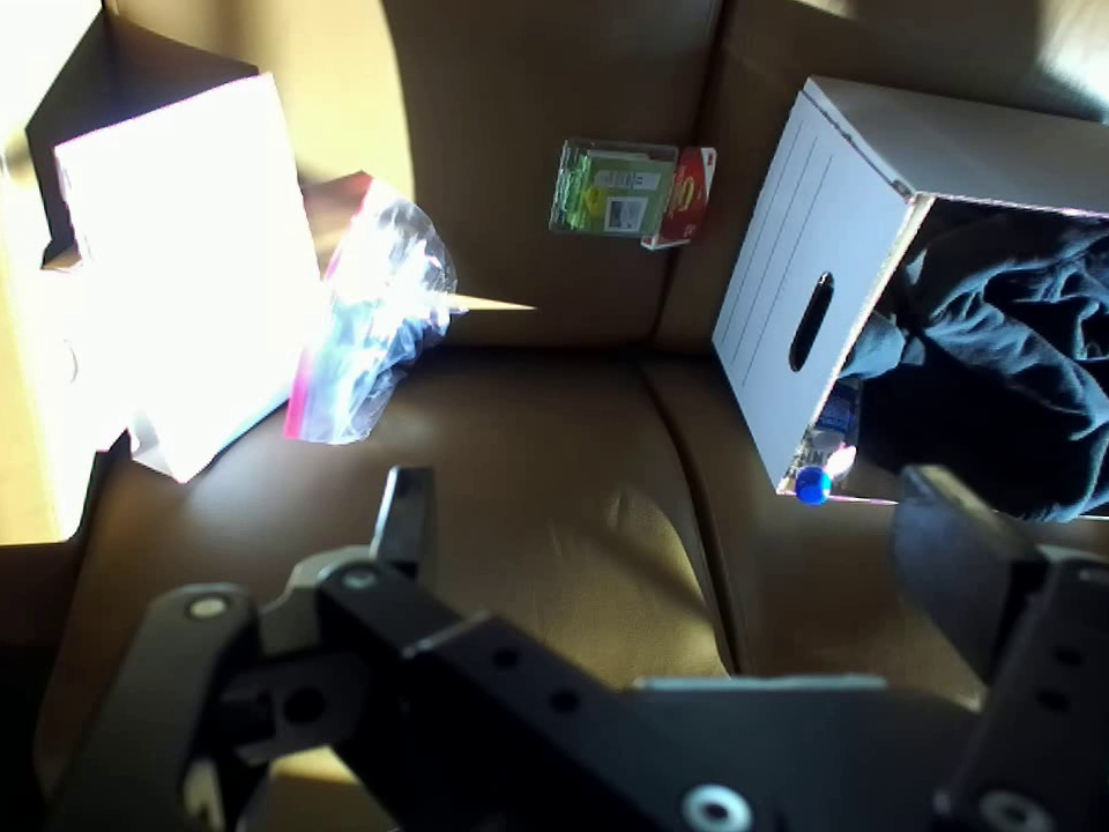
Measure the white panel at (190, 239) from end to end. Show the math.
True span ~ 31.1 cm
Opposite edges: (169, 102), (223, 449)
Apparent span = sqrt((223 - 169)**2 + (449 - 102)**2) = 351 px
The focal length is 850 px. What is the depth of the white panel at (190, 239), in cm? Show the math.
Distance from the camera = focal length * true span / apparent span = 850 * 31.1 / 351 = 75.3 cm
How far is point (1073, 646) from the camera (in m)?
0.095
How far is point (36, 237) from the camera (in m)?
0.625
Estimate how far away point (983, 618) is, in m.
0.132
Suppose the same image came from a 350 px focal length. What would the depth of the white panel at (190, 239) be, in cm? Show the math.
Distance from the camera = focal length * true span / apparent span = 350 * 31.1 / 351 = 31.0 cm
